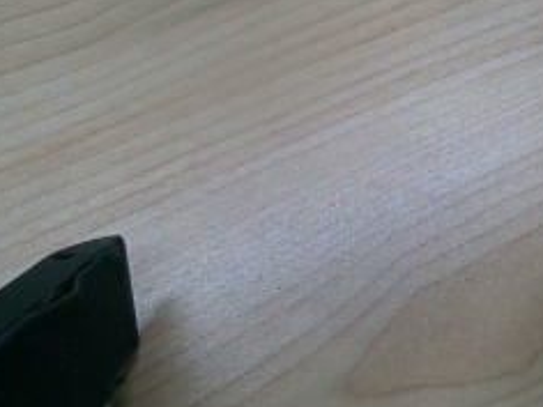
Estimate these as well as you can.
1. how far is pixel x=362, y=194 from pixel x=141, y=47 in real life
roughly 7.2 cm
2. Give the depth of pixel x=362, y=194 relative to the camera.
roughly 11.0 cm
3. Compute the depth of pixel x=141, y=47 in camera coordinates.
roughly 13.7 cm
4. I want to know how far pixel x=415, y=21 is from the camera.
roughly 13.4 cm
